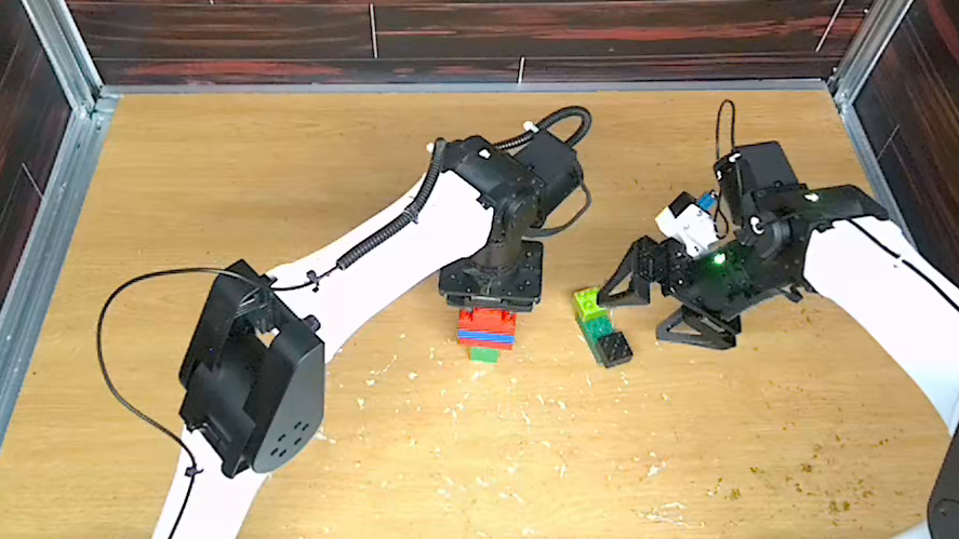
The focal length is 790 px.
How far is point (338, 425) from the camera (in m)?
0.90
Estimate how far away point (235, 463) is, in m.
0.54
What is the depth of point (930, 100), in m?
1.05
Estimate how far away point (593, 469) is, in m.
0.86
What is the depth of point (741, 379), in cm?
92.7
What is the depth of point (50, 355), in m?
0.95
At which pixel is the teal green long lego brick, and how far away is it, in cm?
(593, 328), 95.1 cm
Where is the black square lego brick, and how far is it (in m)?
(614, 348), 0.913 m
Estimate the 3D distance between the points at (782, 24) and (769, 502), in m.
0.68
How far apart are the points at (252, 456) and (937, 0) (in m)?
1.04
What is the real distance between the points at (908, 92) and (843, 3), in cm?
15.4
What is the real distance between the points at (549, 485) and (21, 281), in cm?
73.6
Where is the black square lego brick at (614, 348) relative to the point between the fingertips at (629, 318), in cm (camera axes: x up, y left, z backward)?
-4.9, -0.1, -7.3
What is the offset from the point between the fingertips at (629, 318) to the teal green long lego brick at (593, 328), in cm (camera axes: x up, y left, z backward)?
-3.4, 1.6, -11.0
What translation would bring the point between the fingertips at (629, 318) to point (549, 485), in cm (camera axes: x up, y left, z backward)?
-18.4, 8.2, -1.6
